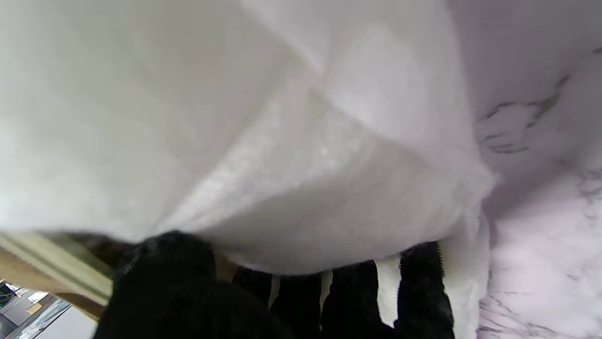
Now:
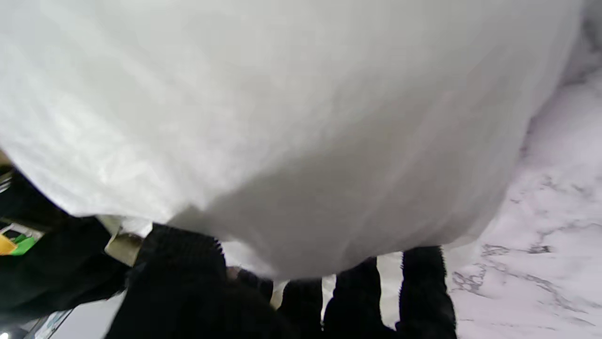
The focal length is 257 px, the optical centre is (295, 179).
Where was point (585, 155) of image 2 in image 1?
out of view
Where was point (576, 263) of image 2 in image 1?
out of view
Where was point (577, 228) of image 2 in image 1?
out of view
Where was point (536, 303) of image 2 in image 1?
out of view
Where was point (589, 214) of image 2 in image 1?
out of view
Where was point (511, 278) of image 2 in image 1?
out of view
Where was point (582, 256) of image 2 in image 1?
out of view
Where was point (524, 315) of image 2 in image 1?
out of view
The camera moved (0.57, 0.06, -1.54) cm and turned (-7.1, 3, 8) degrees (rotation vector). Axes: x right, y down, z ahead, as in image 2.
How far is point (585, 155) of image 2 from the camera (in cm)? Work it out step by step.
Same point in image 1: out of view, so can't triangulate
Depth ≈ 12.1 cm
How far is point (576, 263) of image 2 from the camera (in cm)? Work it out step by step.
Same point in image 1: out of view, so can't triangulate
Depth ≈ 17.1 cm
